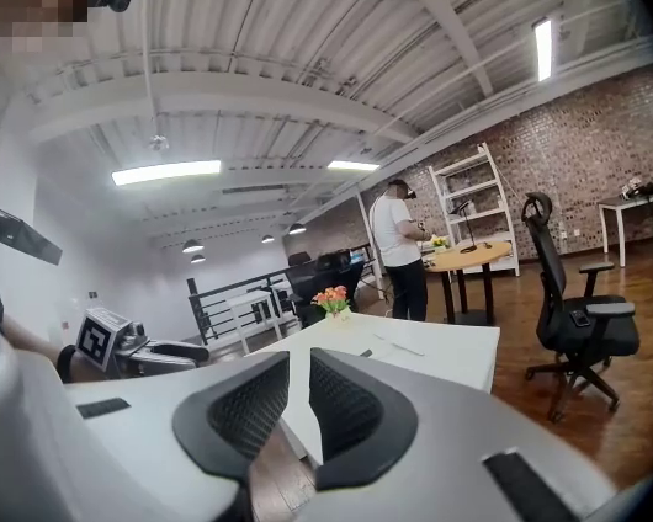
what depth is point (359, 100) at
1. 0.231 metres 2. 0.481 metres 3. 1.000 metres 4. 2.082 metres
4. 2.082 metres
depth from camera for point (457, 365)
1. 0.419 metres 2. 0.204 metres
1. 0.419 metres
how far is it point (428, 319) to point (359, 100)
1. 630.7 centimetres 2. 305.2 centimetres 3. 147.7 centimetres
2. 305.2 centimetres
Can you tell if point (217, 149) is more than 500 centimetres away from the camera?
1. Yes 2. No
2. No
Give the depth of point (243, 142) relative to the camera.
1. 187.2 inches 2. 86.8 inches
2. 86.8 inches
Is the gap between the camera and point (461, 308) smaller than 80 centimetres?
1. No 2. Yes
1. No
